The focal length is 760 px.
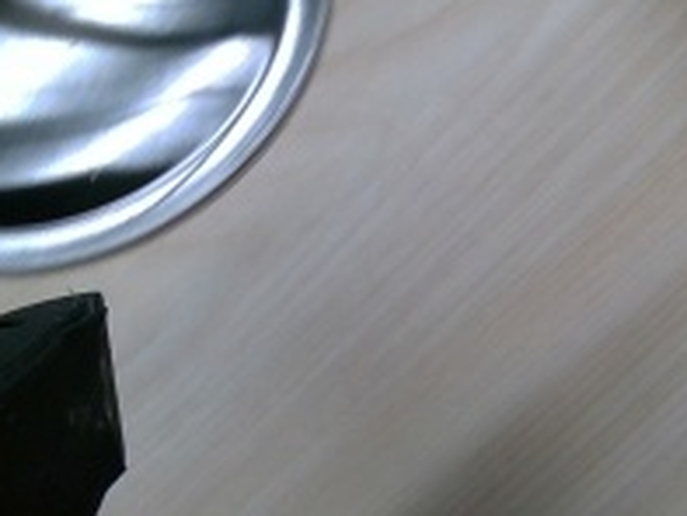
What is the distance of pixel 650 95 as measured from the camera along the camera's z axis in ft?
0.568

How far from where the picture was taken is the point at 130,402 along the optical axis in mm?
172

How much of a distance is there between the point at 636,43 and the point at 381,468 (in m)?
0.116

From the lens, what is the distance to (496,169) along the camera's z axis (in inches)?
6.85

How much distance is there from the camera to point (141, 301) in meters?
0.179

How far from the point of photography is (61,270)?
18.5 cm

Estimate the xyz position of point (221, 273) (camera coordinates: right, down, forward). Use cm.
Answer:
(-2.7, 0.4, 17.8)

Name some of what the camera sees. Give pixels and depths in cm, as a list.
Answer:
- dish (40, 61): 19.7 cm

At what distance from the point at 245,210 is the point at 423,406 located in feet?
0.202

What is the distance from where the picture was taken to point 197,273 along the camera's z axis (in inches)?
7.03

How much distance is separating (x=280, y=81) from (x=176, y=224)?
42 millimetres

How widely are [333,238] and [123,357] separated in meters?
0.054

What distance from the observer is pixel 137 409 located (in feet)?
0.561

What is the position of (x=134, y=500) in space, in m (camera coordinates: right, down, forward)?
(-0.044, 0.052, 0.165)

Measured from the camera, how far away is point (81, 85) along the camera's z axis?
19.4 centimetres

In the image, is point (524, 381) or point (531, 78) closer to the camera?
point (524, 381)
